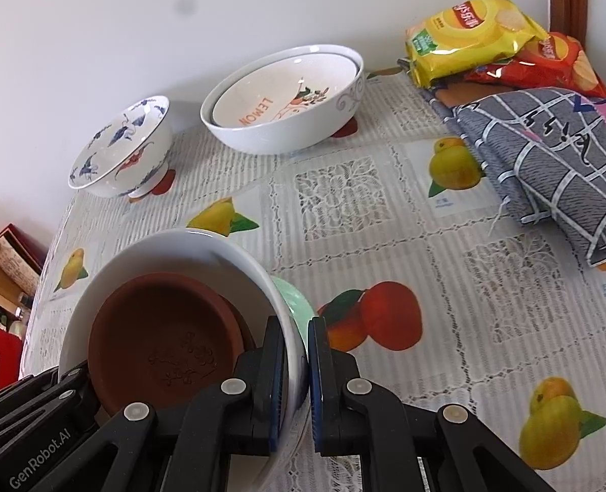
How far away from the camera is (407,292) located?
21.7 centimetres

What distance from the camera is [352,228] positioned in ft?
0.86

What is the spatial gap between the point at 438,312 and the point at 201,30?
0.45 meters

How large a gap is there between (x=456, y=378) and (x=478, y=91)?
0.33m

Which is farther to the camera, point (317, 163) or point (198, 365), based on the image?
point (317, 163)

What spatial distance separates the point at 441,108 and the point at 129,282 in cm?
34.9

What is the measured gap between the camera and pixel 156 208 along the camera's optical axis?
36.1 cm

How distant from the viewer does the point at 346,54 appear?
326mm

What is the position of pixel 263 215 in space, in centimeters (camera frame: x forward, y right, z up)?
(29.5, -3.8, 2.9)

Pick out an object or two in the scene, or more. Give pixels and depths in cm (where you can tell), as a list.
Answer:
- green plate (295, 306)
- white bowl (189, 246): 13.1 cm
- clay dish (163, 347): 12.2 cm

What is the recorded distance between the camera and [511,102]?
233mm

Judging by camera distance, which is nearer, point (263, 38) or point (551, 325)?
point (551, 325)

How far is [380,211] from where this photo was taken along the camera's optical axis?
262 mm

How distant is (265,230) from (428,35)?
30.7 centimetres

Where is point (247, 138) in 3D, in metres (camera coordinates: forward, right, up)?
(0.288, -0.053, 0.104)

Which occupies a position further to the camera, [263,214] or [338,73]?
[338,73]

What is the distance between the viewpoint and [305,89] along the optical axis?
0.38 m

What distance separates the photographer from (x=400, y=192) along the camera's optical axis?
0.876 feet
